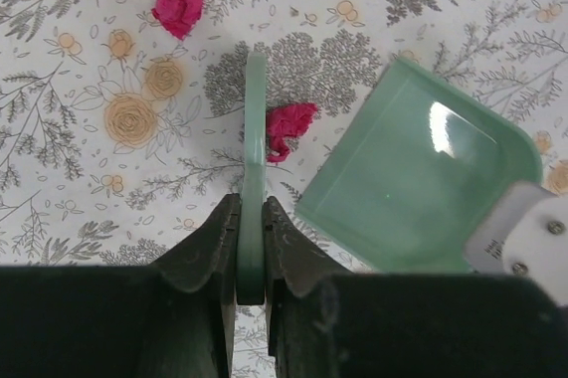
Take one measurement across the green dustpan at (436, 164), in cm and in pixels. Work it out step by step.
Physical span ≈ 14.6 cm
Opposite edges: (370, 263), (479, 102)
Apparent span = √((479 − 370)² + (263 − 102)²) = 194 px
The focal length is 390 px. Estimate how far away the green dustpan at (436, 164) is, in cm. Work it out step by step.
Depth = focal length × physical span ÷ apparent span = 390 × 14.6 ÷ 194 = 29.4 cm
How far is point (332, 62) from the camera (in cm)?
28.8
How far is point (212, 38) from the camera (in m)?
0.281
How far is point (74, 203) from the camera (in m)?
0.305
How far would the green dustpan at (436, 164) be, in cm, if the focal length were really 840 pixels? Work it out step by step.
Depth = focal length × physical span ÷ apparent span = 840 × 14.6 ÷ 194 = 63.2 cm
